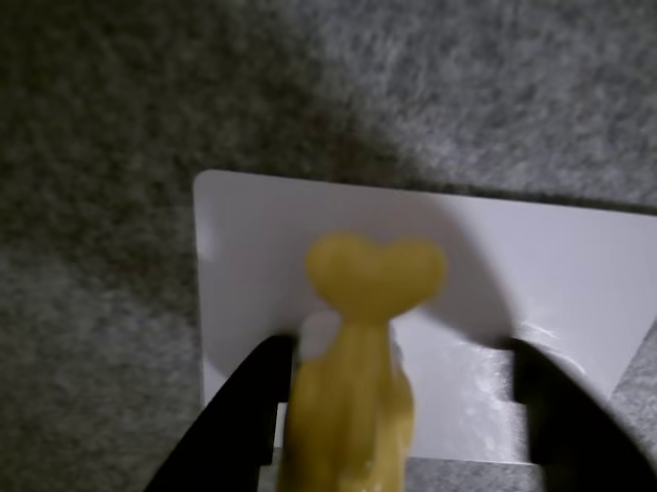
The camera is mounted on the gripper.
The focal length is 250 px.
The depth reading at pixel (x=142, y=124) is three inches.
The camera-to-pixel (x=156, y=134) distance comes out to three inches.
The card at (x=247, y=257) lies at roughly four inches from the camera.
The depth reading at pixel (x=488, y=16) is three inches.
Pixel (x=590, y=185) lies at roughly three inches from the camera.
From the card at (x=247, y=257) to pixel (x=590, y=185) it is five inches.
